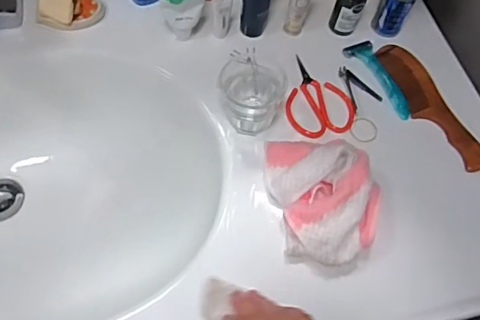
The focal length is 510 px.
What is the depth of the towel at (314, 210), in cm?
51.7
